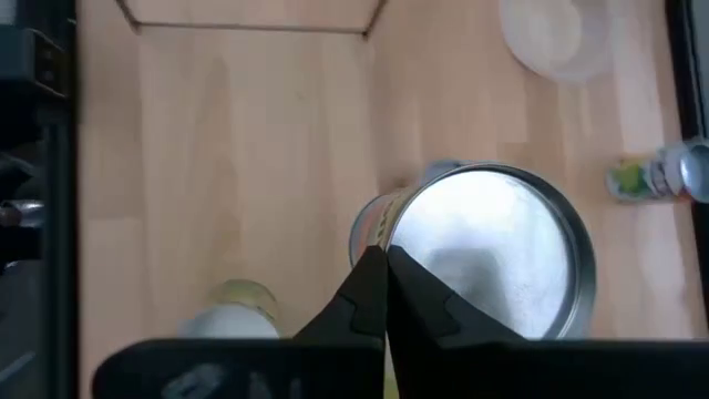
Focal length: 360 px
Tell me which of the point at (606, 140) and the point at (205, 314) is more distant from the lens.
The point at (606, 140).
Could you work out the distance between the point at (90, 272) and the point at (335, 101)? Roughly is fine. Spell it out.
Two hundred sixty-seven millimetres.
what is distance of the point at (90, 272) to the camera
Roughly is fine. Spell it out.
Three hundred fourteen millimetres.
